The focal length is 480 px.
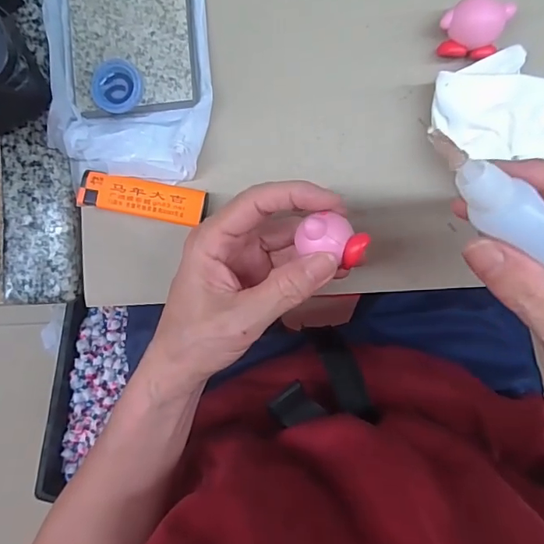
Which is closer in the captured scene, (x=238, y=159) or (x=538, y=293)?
(x=538, y=293)

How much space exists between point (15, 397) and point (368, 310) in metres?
0.865

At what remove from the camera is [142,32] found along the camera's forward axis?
0.278 m

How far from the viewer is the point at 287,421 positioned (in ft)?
1.106

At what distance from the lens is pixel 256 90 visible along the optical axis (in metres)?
0.298

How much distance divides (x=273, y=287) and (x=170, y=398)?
0.301 ft

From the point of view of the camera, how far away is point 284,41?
296 mm

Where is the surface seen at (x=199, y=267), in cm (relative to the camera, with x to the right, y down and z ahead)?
(-3.8, -0.3, 24.6)

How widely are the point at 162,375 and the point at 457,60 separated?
24.9 cm

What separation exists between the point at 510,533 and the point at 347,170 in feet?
0.648

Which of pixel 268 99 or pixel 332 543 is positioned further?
pixel 268 99

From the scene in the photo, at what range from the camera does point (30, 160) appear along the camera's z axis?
0.298 m

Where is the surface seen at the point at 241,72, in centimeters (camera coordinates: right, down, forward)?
(-1.9, -12.8, 29.7)

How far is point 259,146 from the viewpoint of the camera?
30.0 cm

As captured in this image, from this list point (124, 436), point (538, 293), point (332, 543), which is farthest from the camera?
point (124, 436)

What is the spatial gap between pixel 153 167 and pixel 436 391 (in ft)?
0.914

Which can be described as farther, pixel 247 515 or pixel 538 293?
pixel 247 515

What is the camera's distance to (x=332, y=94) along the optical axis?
29.4 cm

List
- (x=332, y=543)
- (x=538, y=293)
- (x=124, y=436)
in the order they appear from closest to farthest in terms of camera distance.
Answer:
1. (x=538, y=293)
2. (x=332, y=543)
3. (x=124, y=436)

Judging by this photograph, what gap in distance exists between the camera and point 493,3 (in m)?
0.262

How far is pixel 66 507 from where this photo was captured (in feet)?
0.964

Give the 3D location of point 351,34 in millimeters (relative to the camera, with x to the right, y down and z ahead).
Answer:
(49, -147, 291)

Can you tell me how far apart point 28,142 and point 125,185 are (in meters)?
0.075
